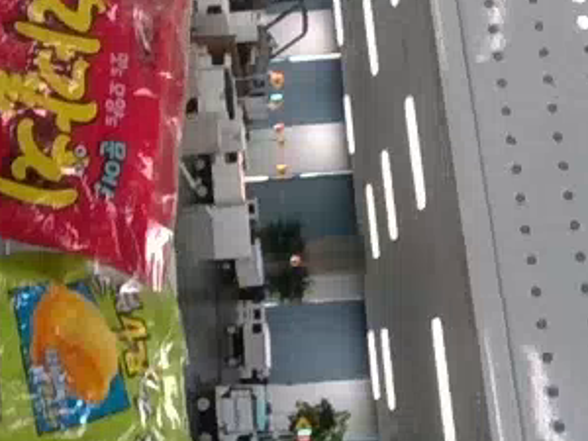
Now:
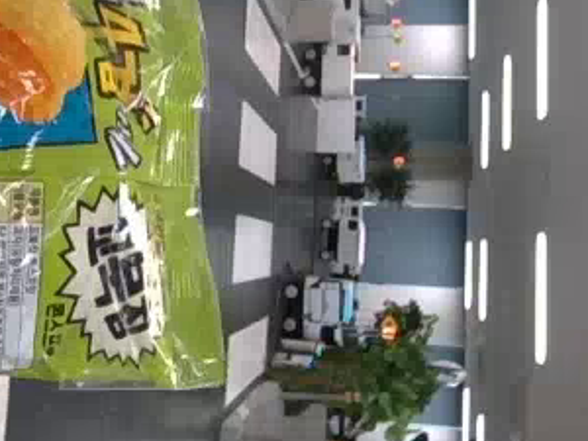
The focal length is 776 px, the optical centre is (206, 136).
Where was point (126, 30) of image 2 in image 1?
[137, 328]
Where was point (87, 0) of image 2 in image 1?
[112, 314]
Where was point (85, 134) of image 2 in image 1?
[123, 404]
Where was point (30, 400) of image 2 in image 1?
out of view
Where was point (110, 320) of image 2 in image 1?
out of view
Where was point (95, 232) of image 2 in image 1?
out of view
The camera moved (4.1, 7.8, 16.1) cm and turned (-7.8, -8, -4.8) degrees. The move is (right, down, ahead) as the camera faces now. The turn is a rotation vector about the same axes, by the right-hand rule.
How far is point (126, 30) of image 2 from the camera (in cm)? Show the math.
Match in image 1: (137, 328)
Lens distortion: small
Corrected for the turn = (137, 328) rotated by (7.8, 8, 4.8) degrees = (235, 217)
Parallax in y = 217 − 30 = 187 px
Pixels from centre = 217 − 136 = 81 px
Depth = (focal length × move down − pixels from centre × move ahead) ÷ parallax = (776 × 7.8 − 81 × 16.1) ÷ 187 = (6052.8 − 1304.1) ÷ 187 = 4748.7 ÷ 187 = 25.4 cm
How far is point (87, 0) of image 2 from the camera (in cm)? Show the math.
Match in image 1: (112, 314)
Lens distortion: small
Corrected for the turn = (112, 314) rotated by (7.8, 8, 4.8) degrees = (212, 201)
Parallax in y = 201 − 0 = 201 px
Pixels from centre = 201 − 136 = 65 px
Depth = (focal length × move down − pixels from centre × move ahead) ÷ parallax = (776 × 7.8 − 65 × 16.1) ÷ 201 = (6052.8 − 1046.5) ÷ 201 = 5006.3 ÷ 201 = 24.9 cm
